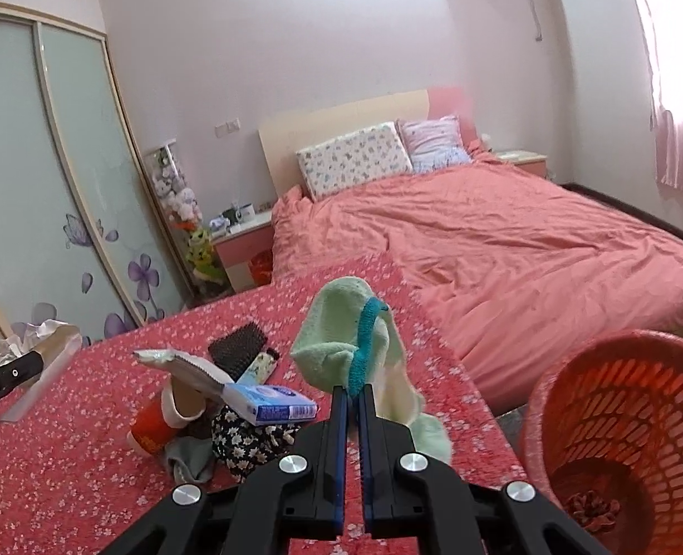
Please tell me the depth of the spot at pixel (x=207, y=204) as seen from the camera. Reply in plain English.
=> Looking through the camera, the spot at pixel (x=207, y=204) is about 2.3 m away.
Depth to the spot at pixel (x=226, y=44), please. Reply in plain English.
=> The distance from the camera to the spot at pixel (x=226, y=44) is 1.8 m.
distance camera the spot at pixel (x=212, y=227)
Reply in plain English.
=> In camera coordinates, the spot at pixel (x=212, y=227) has a depth of 2.1 m.
